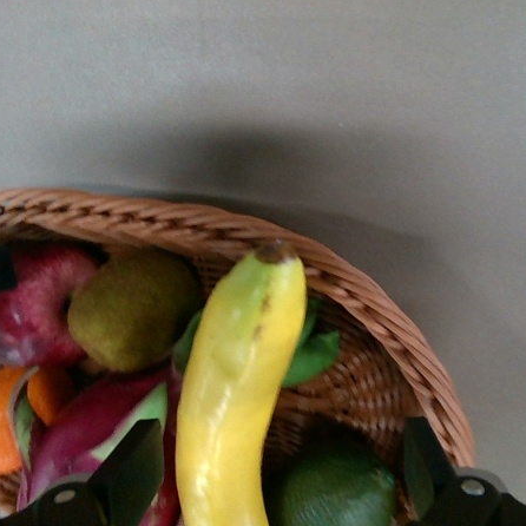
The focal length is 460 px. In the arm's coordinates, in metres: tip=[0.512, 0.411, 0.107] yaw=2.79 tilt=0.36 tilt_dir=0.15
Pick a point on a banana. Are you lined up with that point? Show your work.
Banana: at (237, 398)
Spot straight below the gripper: (336, 340)
Error right in the picture: about -0.023 m
Error up in the picture: about 0.002 m
Picture right, in the arm's axes = (cos(yaw), sin(yaw)) = (cos(2.79), sin(2.79)) = (-0.939, 0.344)
Picture up, in the arm's axes = (-sin(yaw), cos(yaw)) = (-0.344, -0.939)
Move = error right * picture right + error up * picture up = -0.023 * (-0.939, 0.344) + 0.002 * (-0.344, -0.939) = (0.021, -0.010) m
New position = tip + move = (0.512, 0.411) + (0.021, -0.010) = (0.533, 0.401) m
Distance to move = sqrt(0.021^2 + (-0.010)^2) = 0.023 m
Lined up (within 0.02 m)? 0.023 >= 0.02, so no
